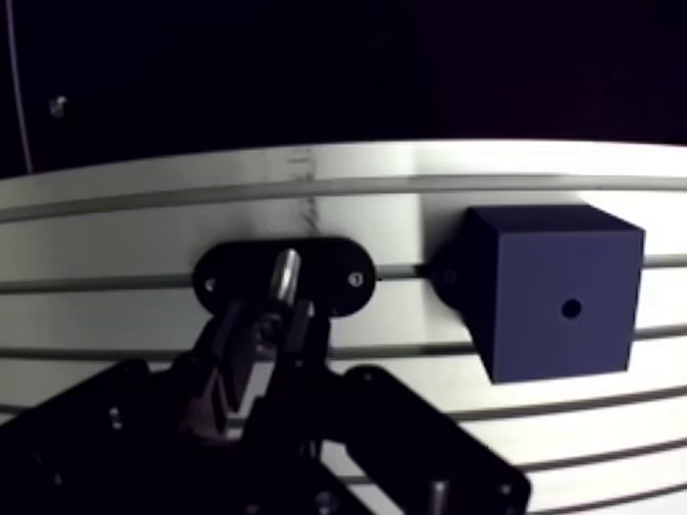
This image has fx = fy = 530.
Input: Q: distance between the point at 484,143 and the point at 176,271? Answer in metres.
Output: 0.192 m
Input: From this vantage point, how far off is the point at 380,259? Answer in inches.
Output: 11.6 in
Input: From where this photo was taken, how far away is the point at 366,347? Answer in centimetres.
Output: 31.2 cm
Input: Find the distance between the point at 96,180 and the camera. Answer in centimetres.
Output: 28.9 cm
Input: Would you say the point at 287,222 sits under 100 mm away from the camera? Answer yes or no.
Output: No
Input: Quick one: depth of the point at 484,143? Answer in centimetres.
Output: 27.6 cm
